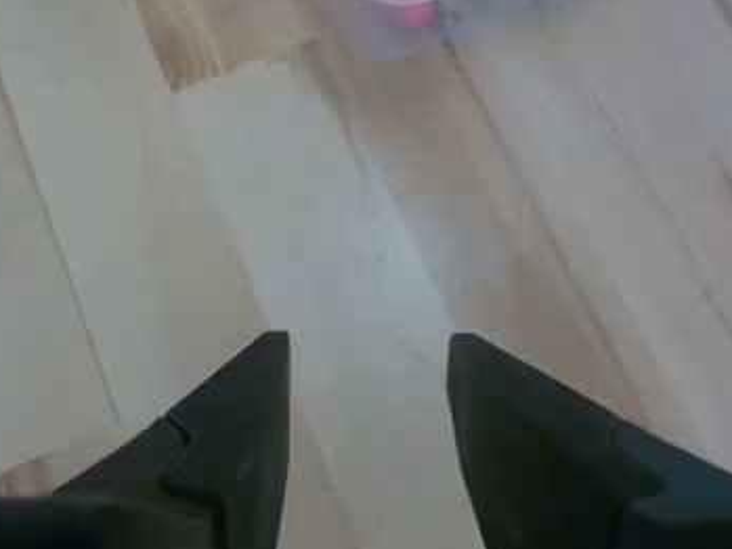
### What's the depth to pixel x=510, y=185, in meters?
around 0.189 m

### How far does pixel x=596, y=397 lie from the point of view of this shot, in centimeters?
around 17.9 cm

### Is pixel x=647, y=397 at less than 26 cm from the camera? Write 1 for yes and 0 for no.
1

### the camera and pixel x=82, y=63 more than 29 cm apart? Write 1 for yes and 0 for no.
0

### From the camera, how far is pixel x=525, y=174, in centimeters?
around 19.0 cm

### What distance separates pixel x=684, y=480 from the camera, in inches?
around 2.6 in

